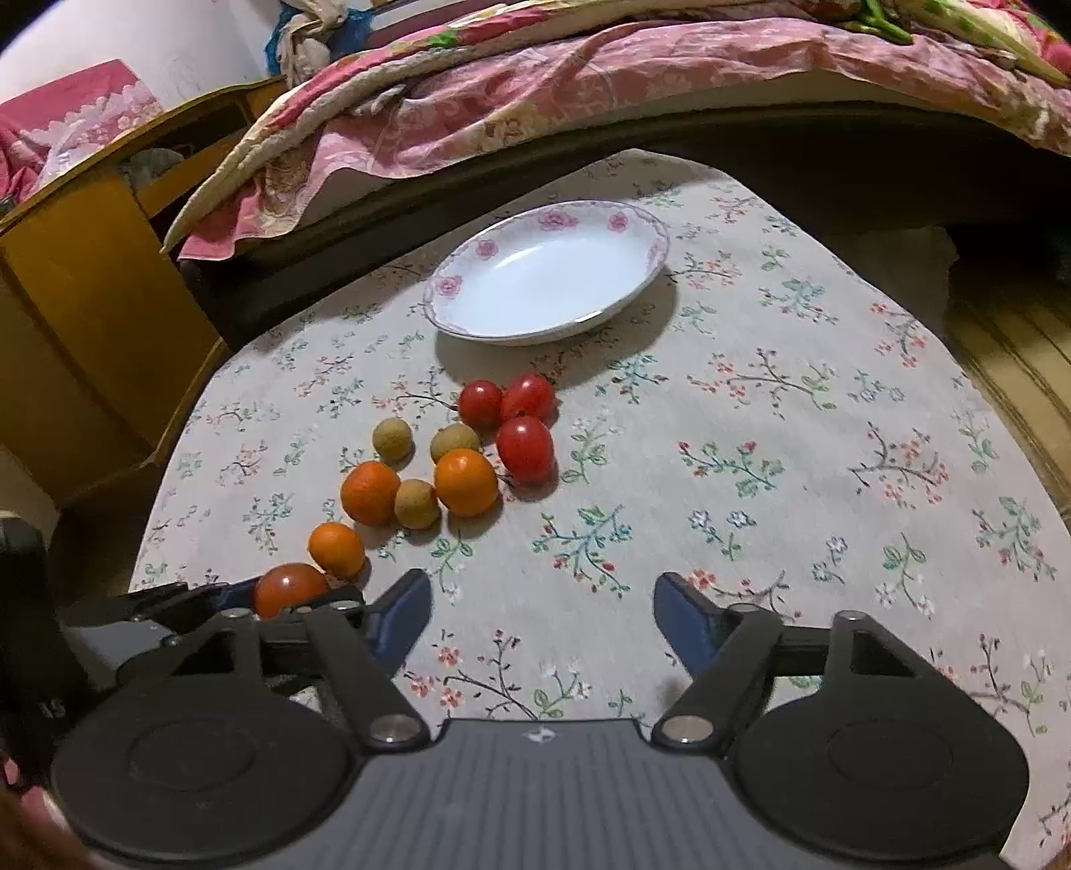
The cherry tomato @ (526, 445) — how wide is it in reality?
2.9cm
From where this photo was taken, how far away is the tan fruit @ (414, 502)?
25.2cm
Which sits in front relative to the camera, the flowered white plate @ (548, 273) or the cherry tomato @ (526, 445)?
the cherry tomato
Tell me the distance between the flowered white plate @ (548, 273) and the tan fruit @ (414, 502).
21.9cm
